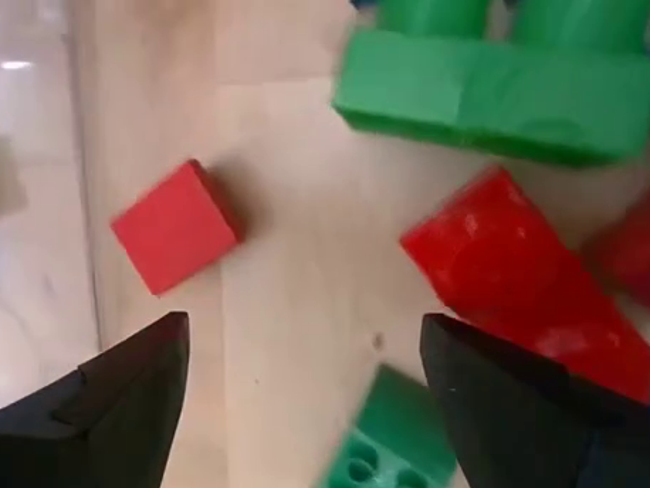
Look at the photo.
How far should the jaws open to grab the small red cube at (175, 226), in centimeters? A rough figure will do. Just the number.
4

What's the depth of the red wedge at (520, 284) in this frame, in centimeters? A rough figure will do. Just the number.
11

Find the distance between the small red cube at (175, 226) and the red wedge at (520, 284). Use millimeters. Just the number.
97

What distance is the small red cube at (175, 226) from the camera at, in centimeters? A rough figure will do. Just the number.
14

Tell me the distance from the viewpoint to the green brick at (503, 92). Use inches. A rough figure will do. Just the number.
4

